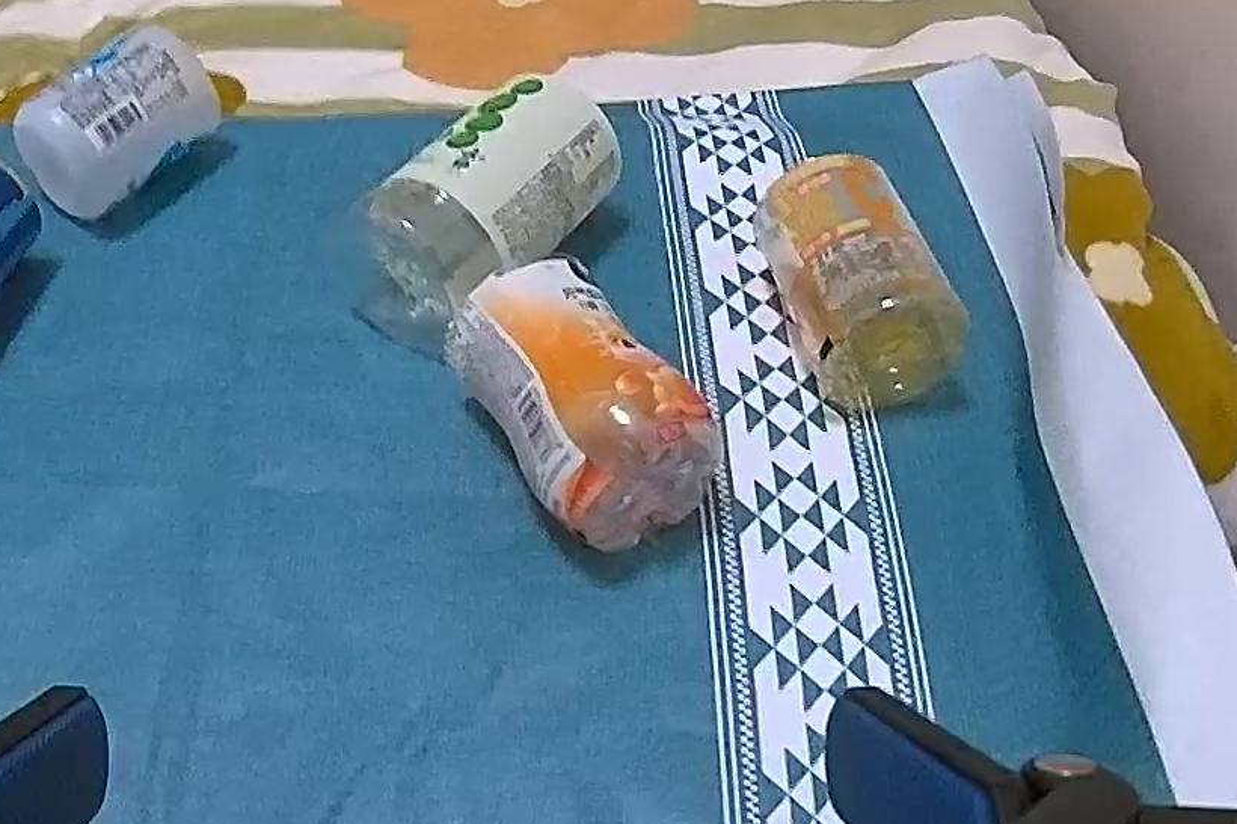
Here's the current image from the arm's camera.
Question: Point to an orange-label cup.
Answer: 592,403

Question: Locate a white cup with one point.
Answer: 116,119

